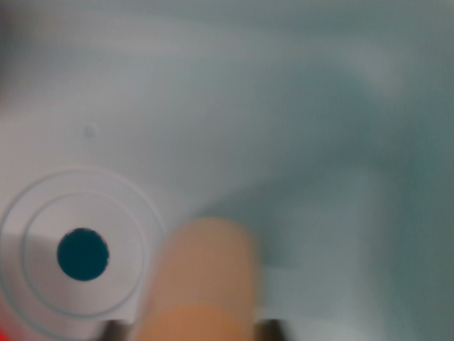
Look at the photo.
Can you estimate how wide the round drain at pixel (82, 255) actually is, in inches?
That'd be about 2.3in.
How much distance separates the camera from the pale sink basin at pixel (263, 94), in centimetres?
Looks like 17.8cm.
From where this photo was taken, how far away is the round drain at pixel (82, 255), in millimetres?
Around 186mm.
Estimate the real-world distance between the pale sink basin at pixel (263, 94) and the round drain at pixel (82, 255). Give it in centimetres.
I get 8.1cm.
